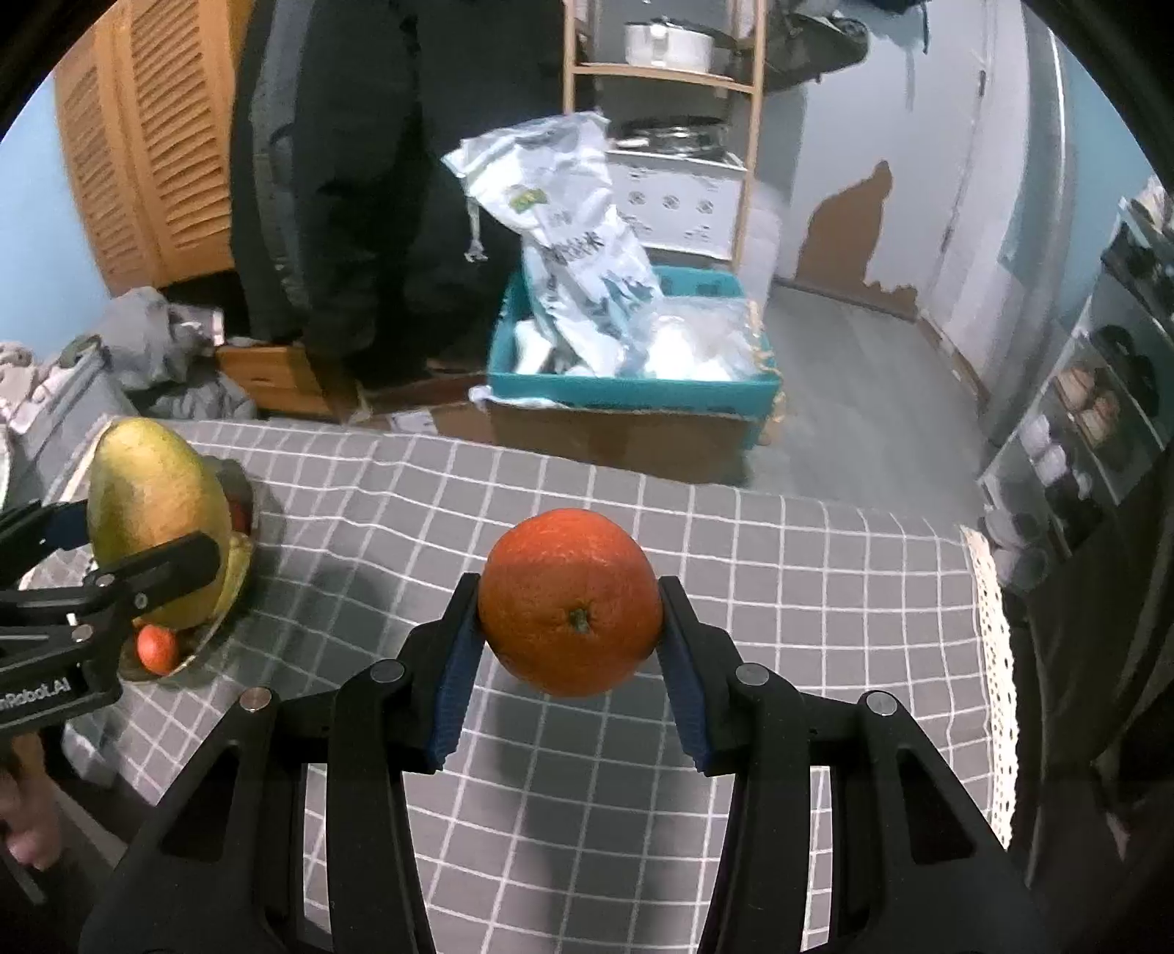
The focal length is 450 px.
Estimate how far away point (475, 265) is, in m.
0.566
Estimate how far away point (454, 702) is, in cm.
7.8
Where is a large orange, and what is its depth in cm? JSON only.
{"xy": [569, 597], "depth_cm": 8.6}
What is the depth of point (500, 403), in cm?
52.6
